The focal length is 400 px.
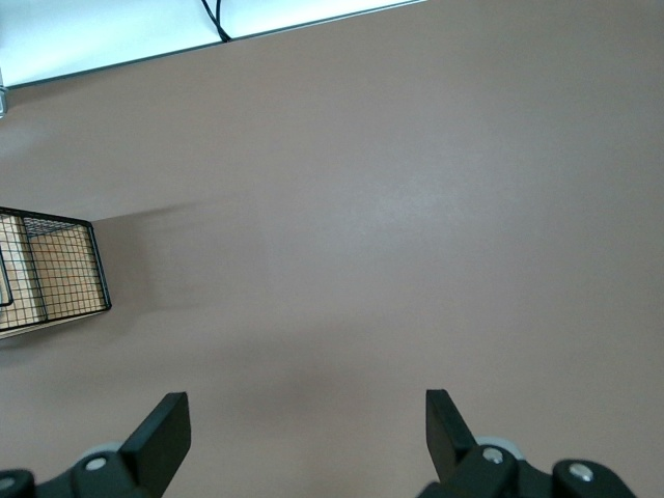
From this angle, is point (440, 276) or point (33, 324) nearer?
point (33, 324)

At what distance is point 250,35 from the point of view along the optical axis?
0.68 metres

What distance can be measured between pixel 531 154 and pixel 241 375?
60.5 cm

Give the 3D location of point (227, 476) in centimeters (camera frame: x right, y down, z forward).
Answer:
(-18.0, 38.1, 67.1)

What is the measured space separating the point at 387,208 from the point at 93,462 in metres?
0.59

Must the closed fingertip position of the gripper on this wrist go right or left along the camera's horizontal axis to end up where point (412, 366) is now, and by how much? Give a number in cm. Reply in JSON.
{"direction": "right", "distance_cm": 13.9}

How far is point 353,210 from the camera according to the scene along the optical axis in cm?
66.8

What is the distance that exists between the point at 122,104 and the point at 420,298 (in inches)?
23.97

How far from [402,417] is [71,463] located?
57.3 centimetres

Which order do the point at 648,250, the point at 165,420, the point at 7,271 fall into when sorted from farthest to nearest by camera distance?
the point at 648,250
the point at 7,271
the point at 165,420

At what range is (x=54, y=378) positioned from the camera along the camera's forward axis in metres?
0.69

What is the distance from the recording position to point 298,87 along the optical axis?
2.218ft

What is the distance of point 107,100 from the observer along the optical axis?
2.275 ft

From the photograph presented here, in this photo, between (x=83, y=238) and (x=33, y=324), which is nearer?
(x=33, y=324)

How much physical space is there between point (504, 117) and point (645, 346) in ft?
1.42

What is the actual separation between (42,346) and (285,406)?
0.44 metres

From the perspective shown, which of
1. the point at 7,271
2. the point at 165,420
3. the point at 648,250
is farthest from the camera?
the point at 648,250

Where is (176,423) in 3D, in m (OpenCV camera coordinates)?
(-0.054, 0.060, 0.137)

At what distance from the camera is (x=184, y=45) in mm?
685

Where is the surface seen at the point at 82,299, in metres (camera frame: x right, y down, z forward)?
(-0.396, 0.076, 0.625)

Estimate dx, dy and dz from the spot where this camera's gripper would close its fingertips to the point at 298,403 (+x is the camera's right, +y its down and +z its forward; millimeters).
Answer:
(-50, 194, 504)

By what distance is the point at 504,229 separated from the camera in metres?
0.66

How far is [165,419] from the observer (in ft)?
0.42

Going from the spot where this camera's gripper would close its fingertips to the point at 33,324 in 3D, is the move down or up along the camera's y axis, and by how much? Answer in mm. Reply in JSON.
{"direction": "down", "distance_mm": 38}

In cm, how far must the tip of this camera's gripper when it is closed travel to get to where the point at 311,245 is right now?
51.2

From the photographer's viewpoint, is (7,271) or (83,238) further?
(83,238)

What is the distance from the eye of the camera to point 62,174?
0.69 meters
